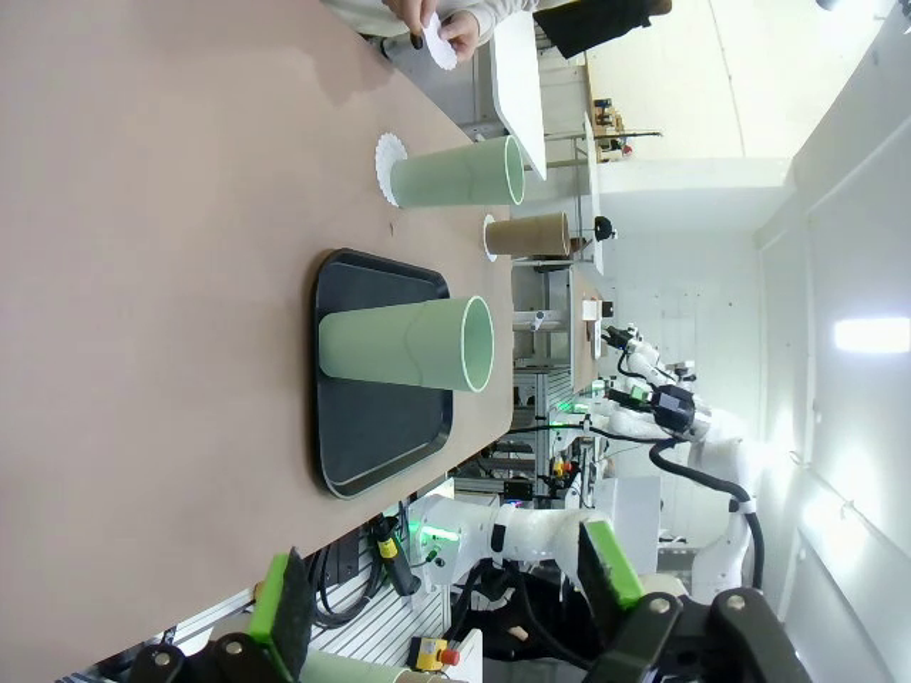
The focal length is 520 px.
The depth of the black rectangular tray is 61.8 centimeters.
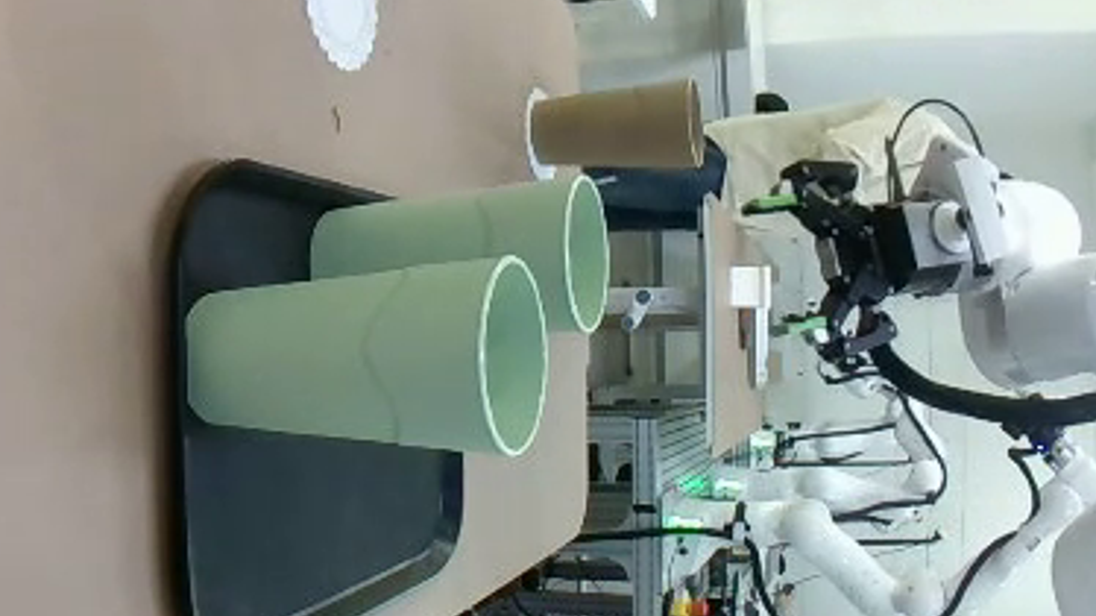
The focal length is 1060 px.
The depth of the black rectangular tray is 61.9 centimeters.
